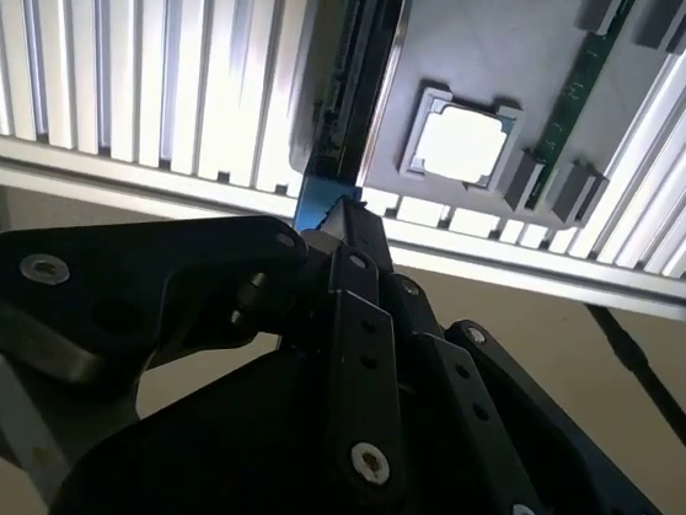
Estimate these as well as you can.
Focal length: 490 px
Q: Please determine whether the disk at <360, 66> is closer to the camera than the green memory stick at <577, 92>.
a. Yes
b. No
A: a. Yes
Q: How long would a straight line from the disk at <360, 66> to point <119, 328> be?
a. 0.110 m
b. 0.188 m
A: a. 0.110 m
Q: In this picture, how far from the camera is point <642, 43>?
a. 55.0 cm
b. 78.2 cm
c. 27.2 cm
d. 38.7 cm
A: c. 27.2 cm
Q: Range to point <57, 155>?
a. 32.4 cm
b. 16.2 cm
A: a. 32.4 cm
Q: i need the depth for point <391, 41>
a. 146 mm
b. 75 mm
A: a. 146 mm
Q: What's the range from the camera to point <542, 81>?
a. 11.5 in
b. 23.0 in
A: a. 11.5 in
